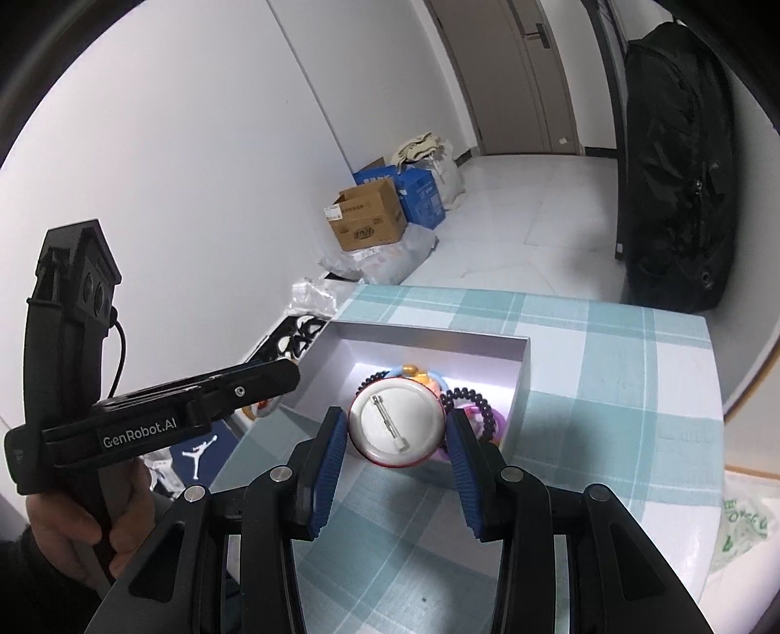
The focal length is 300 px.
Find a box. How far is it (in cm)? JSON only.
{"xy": [366, 216], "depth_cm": 107.7}
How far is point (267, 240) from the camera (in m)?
1.017
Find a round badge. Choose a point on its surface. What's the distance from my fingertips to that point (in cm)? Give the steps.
Where the fingertips would meet: at (400, 421), depth ≈ 12.9 cm
Round badge: at (396, 417), depth ≈ 11.5 cm
Forward = object depth − fingertip depth = 11.5 − 12.9 = -1.4 cm
Right of the fingertips ≈ -0.2 cm
Down from the fingertips ≈ -0.6 cm
Total distance = √(forward² + right² + down²) = √((-1.4)² + (-0.2)² + (-0.6)²) = 1.5 cm
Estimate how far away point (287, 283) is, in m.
1.129
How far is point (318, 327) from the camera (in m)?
1.011
